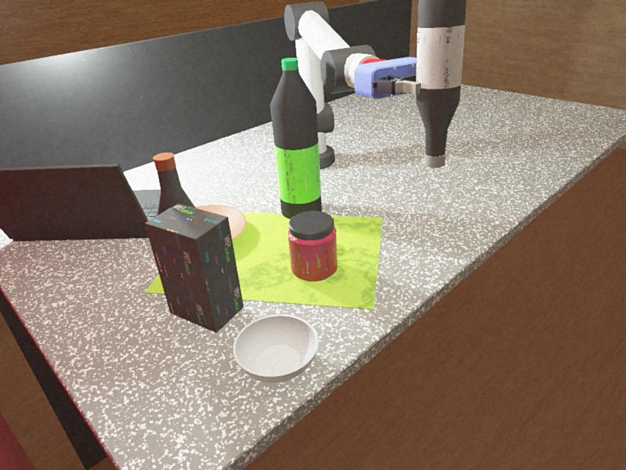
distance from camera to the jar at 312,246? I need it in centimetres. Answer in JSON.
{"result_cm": 74.1}

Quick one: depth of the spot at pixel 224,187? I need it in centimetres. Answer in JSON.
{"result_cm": 112.4}

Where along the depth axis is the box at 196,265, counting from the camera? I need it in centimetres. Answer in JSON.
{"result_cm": 63.1}

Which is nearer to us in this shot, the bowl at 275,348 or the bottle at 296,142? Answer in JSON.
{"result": "bowl"}

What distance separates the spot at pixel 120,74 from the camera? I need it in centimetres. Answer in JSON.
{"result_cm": 114.8}

